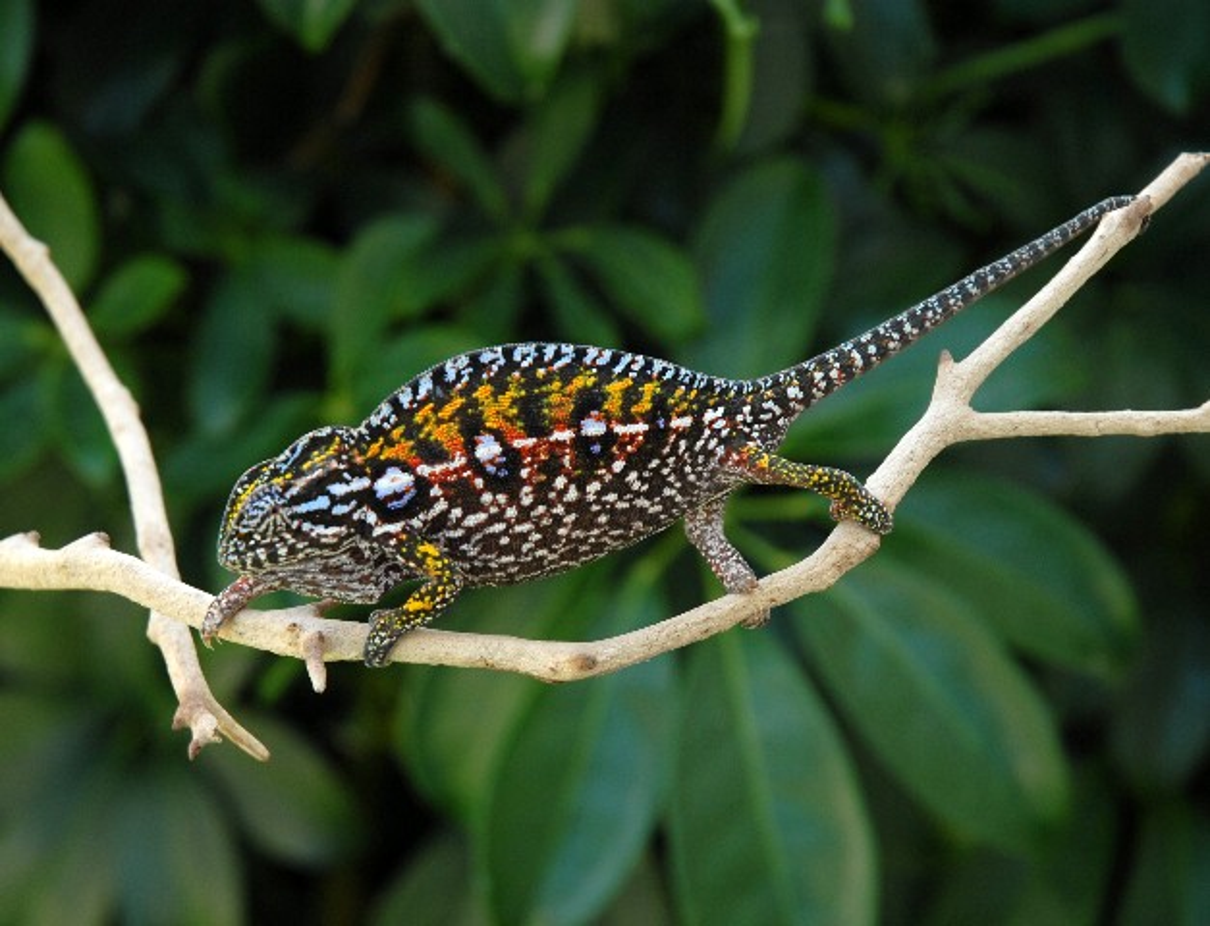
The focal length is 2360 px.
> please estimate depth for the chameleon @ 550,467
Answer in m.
From the viewpoint of this photo, the chameleon @ 550,467 is 0.437 m away.
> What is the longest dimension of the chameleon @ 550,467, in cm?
Based on the photo, the length of the chameleon @ 550,467 is estimated at 18.5 cm.
